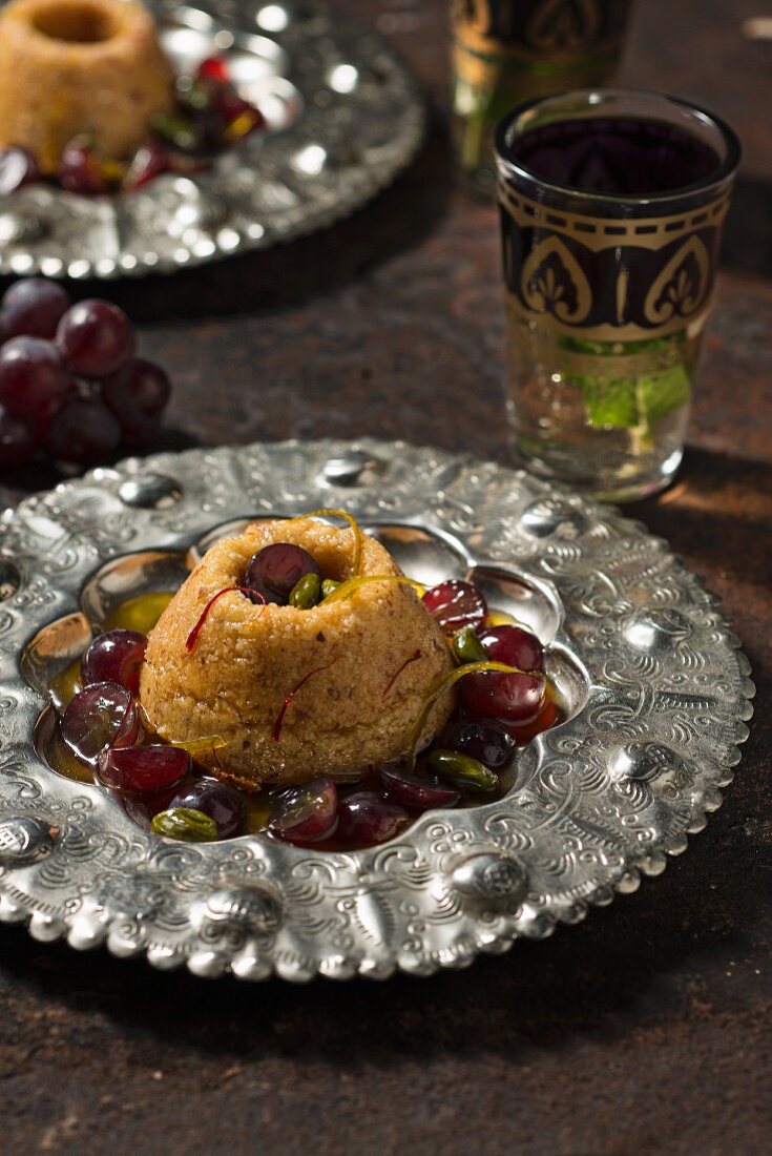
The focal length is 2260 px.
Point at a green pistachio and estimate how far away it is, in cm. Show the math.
Position in the image: (462, 770)
Endpoints: (429, 756), (497, 785)
Size in the image = sqrt((497 - 429)^2 + (785 - 756)^2) = 74 px
Actual size ≈ 1.6 cm
Depth = focal length * actual size / size in the image = 2260 * 1.6 / 74 = 48.9 cm
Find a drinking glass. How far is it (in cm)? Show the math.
Position in the image: (609, 280)
Endpoints: (599, 495), (620, 89)
Size in the image = sqrt((620 - 599)^2 + (495 - 89)^2) = 407 px
Actual size ≈ 10.6 cm
Depth = focal length * actual size / size in the image = 2260 * 10.6 / 407 = 58.9 cm
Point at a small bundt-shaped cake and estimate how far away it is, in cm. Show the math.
Position in the image: (295, 663)
Endpoints: (142, 668), (450, 659)
Size in the image = sqrt((450 - 142)^2 + (668 - 659)^2) = 308 px
Actual size ≈ 6.8 cm
Depth = focal length * actual size / size in the image = 2260 * 6.8 / 308 = 49.9 cm
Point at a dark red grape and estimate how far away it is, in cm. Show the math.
Position in the image: (143, 767)
Endpoints: (97, 770), (189, 765)
Size in the image = sqrt((189 - 97)^2 + (770 - 765)^2) = 92 px
Actual size ≈ 2.0 cm
Depth = focal length * actual size / size in the image = 2260 * 2.0 / 92 = 49.1 cm
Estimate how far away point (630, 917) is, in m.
0.483
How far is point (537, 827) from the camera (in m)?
0.475
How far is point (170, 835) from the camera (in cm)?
47.8
